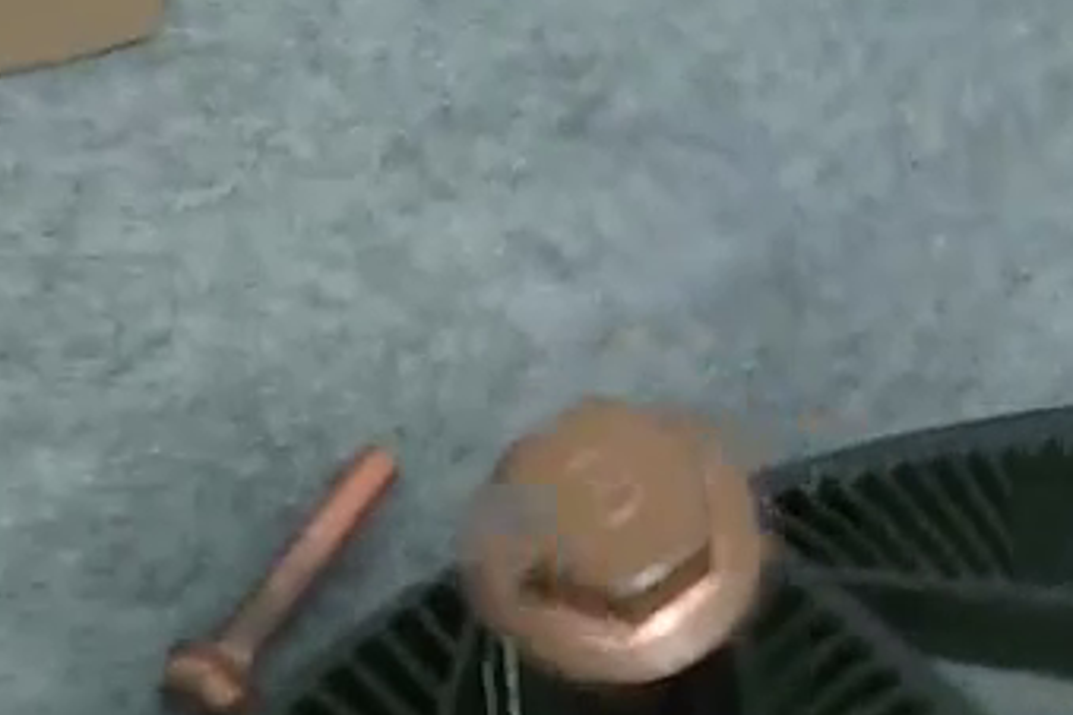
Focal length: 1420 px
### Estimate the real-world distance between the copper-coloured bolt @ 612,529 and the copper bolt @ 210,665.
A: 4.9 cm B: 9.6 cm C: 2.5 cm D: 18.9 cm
D

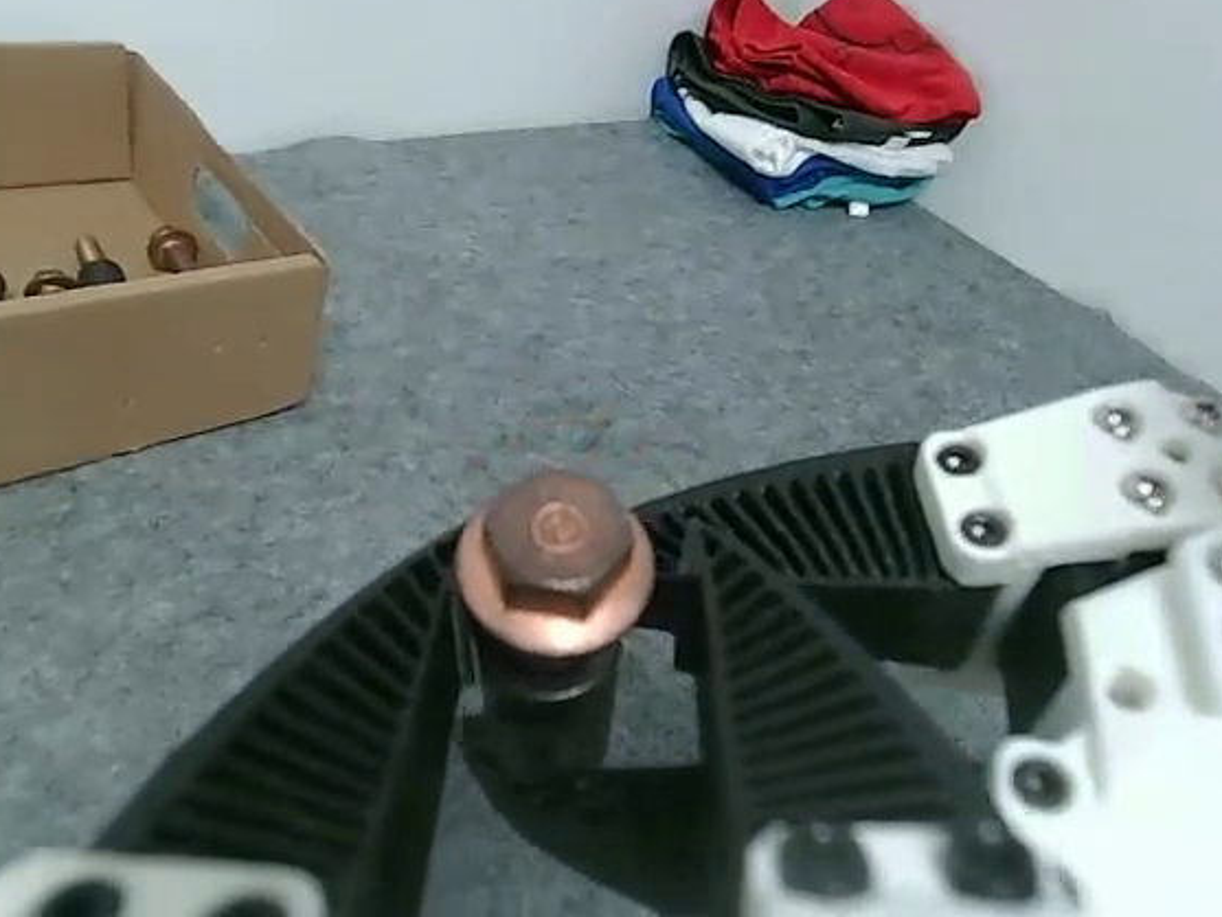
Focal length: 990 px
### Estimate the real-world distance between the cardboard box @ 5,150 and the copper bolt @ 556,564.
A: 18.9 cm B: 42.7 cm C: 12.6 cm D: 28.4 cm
B

